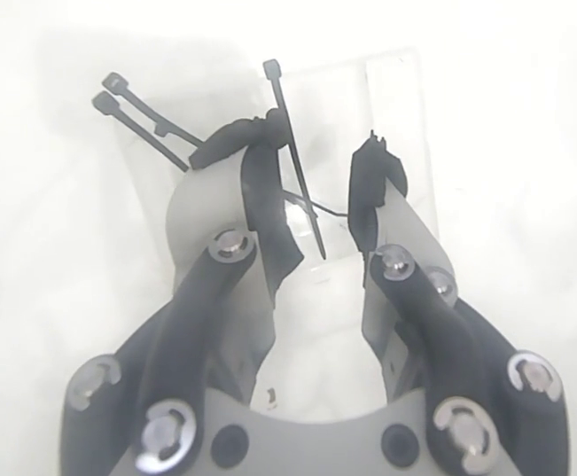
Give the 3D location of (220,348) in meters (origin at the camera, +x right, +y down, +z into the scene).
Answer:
(-0.012, 0.019, 0.081)

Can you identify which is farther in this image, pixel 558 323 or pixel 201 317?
pixel 558 323

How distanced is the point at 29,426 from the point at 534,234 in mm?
249

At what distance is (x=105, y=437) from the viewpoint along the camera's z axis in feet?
0.236

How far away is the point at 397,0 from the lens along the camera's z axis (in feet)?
0.471

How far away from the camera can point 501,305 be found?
21.5 cm

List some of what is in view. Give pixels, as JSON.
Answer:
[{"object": "clear tray", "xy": [395, 97]}]

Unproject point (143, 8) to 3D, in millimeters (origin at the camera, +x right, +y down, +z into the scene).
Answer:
(-52, -83, 134)

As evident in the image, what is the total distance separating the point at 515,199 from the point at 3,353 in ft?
0.772

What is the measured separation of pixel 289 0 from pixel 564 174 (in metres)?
0.163

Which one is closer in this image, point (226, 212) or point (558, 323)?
point (226, 212)

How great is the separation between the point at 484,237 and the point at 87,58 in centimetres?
19.2

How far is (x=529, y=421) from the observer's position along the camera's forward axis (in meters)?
0.067

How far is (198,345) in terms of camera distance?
3.06 inches

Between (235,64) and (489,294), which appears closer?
(235,64)

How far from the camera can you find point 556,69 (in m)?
0.166

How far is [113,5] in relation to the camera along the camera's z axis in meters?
0.132

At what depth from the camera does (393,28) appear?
0.148 m
